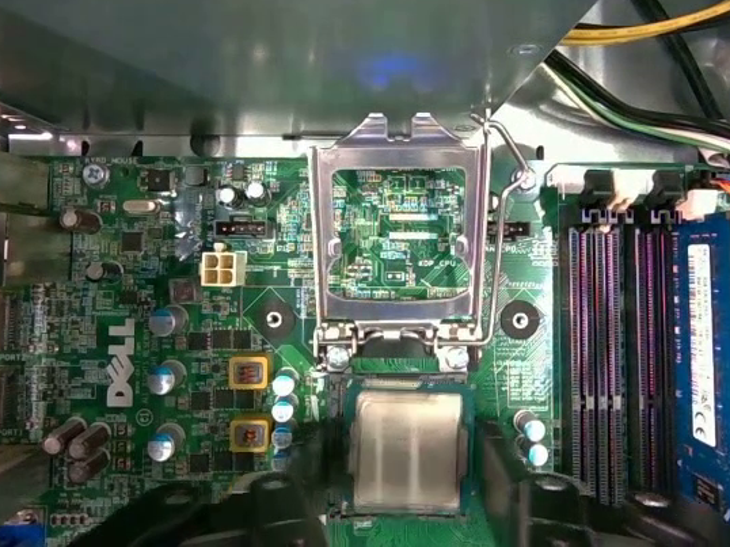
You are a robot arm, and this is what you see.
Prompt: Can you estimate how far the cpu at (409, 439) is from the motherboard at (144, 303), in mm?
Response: Approximately 89 mm.

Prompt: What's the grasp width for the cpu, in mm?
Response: Approximately 31 mm.

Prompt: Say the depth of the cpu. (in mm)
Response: Approximately 153 mm.

